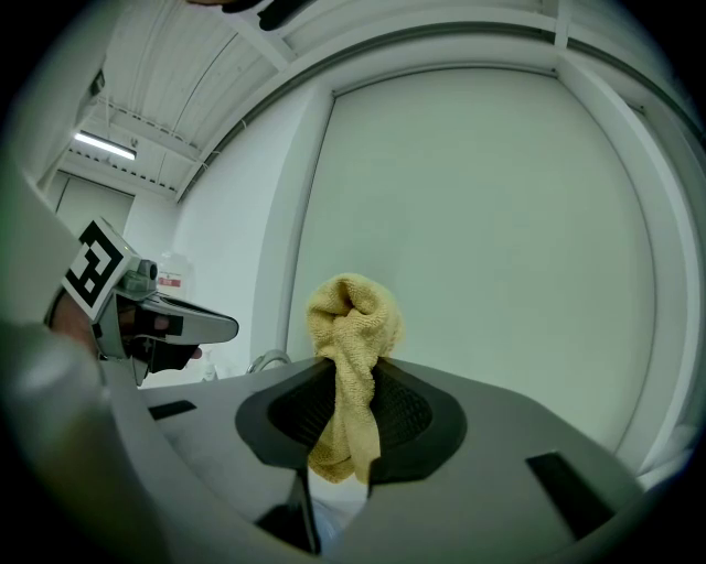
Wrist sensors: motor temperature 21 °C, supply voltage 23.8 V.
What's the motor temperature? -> The motor temperature is 21 °C.
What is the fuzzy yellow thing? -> Cloth
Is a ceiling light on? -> Yes, at the upper left.
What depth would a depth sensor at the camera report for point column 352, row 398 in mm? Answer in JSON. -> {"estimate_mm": 90}
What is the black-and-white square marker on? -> The other gripper, on the left.
